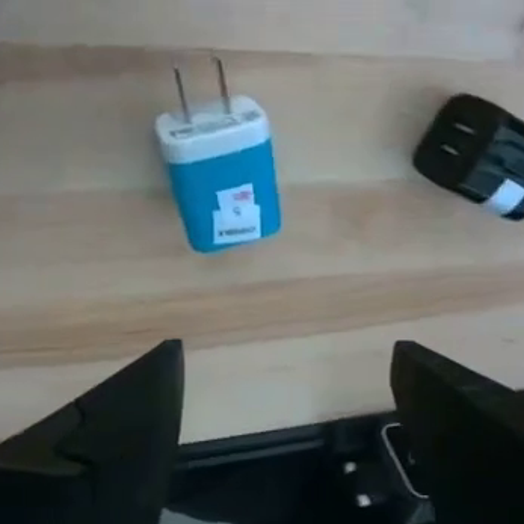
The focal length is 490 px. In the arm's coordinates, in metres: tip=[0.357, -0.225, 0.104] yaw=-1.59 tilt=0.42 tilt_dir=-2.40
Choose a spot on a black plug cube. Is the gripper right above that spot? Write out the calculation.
Black plug cube: at (490, 136)
Where the gripper would land: (224, 231)
Error right in the image ≈ 0.093 m
Error up in the image ≈ 0.020 m
Image right, in the arm's axes = (cos(yaw), sin(yaw)) = (cos(-1.59), sin(-1.59)) = (-0.019, -1.000)
Image up, in the arm's axes = (-sin(yaw), cos(yaw)) = (1.000, -0.019)
Move = error right · image right + error up · image up = 0.093 · (-0.019, -1.000) + 0.020 · (1.000, -0.019) = (0.018, -0.093) m
Goal = tip + move = (0.357, -0.225) + (0.018, -0.093) = (0.375, -0.318) m
Distance to move = √(0.018² + (-0.093)²) = 0.095 m
Lined up (within 0.02 m)? 0.095 ≥ 0.02, so no
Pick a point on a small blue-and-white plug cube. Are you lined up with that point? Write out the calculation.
Small blue-and-white plug cube: at (218, 178)
Where the gripper would land: (224, 231)
Error right in the image ≈ -0.001 m
Error up in the image ≈ 0.018 m
Image right, in the arm's axes = (cos(yaw), sin(yaw)) = (cos(-1.59), sin(-1.59)) = (-0.019, -1.000)
Image up, in the arm's axes = (-sin(yaw), cos(yaw)) = (1.000, -0.019)
Move = error right · image right + error up · image up = -0.001 · (-0.019, -1.000) + 0.018 · (1.000, -0.019) = (0.018, 0.001) m
Goal = tip + move = (0.357, -0.225) + (0.018, 0.001) = (0.375, -0.224) m
Distance to move = √(0.018² + 0.001²) = 0.018 m
Lined up (within 0.02 m)? 0.018 < 0.02, so yes
